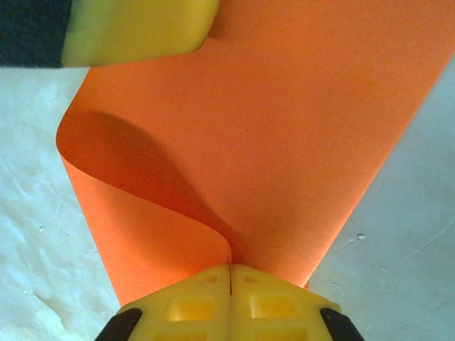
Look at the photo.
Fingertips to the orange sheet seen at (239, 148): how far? Approximately 44 millimetres.
